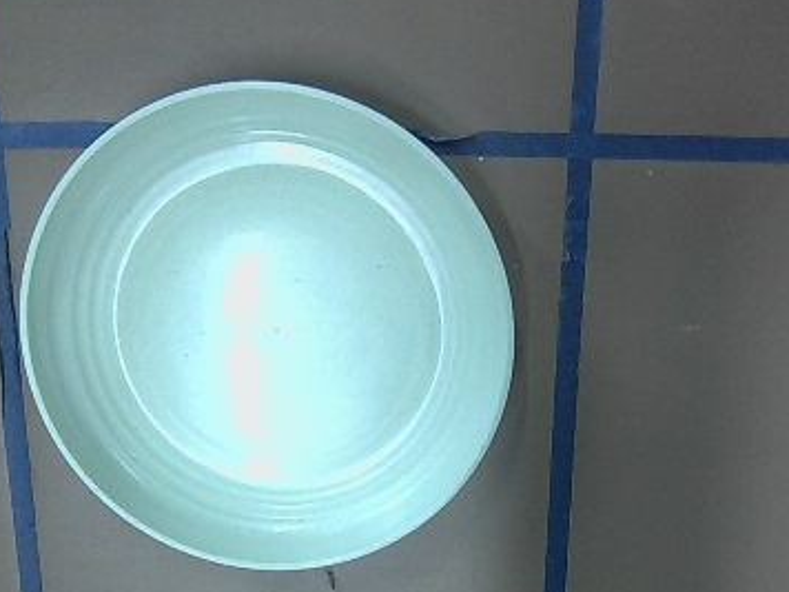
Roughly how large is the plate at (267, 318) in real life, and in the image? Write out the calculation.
Actual span ~ 19.6 cm
Edges: (21, 325), (513, 325)
Span in the image = 513 - 21 = 492 px
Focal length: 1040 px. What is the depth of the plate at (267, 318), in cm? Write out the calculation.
Distance from the camera = focal length * actual span / span in the image = 1040 * 19.6 / 492 = 41.4 cm
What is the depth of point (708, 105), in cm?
41.0
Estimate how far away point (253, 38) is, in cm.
40.3
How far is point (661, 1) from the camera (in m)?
0.398
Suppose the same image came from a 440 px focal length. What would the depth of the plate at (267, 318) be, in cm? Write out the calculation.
Distance from the camera = focal length * actual span / span in the image = 440 * 19.6 / 492 = 17.5 cm
